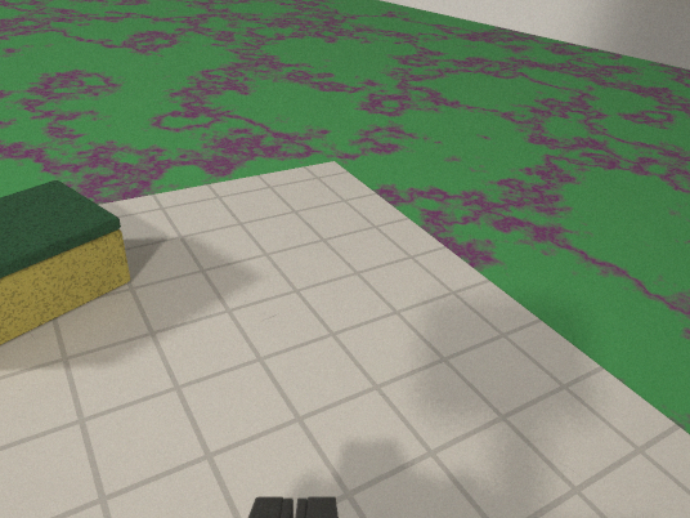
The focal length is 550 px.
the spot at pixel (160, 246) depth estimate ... 30.2 centimetres
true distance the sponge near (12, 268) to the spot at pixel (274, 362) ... 11.4 centimetres
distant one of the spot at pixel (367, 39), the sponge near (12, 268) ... The spot at pixel (367, 39)
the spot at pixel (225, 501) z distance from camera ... 18.0 centimetres
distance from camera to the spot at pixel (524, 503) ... 19.0 centimetres
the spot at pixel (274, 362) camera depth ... 23.6 centimetres
